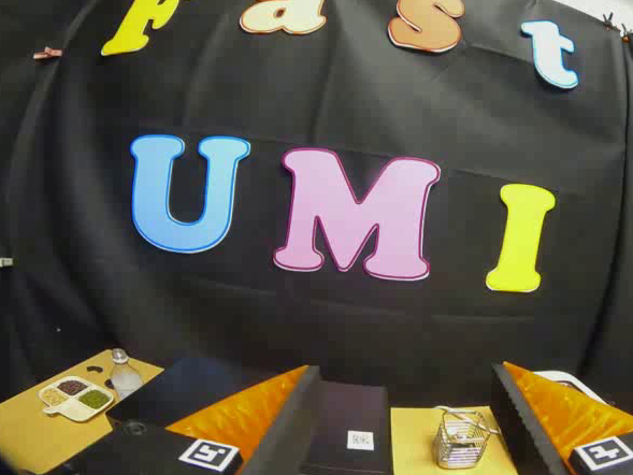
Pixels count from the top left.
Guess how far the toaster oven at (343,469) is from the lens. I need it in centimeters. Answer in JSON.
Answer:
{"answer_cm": 28.2}
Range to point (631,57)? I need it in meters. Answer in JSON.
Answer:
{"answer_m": 0.651}
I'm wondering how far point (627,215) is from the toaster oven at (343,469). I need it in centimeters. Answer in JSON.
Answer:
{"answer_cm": 98.0}
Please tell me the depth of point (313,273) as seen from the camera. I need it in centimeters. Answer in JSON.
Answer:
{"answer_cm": 79.4}
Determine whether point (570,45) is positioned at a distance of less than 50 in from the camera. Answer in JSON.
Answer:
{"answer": true}
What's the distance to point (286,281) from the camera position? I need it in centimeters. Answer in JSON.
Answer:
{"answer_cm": 80.4}
